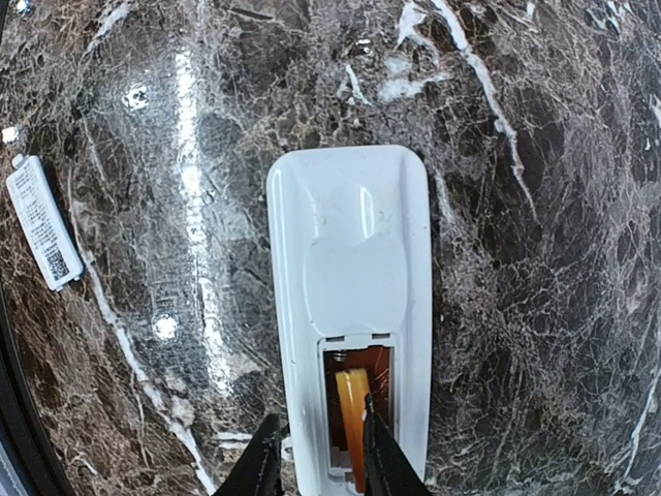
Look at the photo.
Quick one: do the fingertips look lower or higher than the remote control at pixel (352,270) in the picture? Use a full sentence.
The fingertips are lower in the picture.
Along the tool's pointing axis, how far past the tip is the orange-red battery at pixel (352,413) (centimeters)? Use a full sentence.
In the pointing direction, the distance still to close between the jaws and the orange-red battery at pixel (352,413) is 0.5 cm.
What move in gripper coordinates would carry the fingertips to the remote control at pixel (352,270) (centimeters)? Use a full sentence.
In the gripper's own frame, the offset from the fingertips to the remote control at pixel (352,270) is 0.8 cm to the right, 3.9 cm up and 2.5 cm forward.
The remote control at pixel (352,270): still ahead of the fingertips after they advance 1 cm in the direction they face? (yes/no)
Yes
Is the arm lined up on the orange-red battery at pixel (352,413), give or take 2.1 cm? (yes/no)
Yes
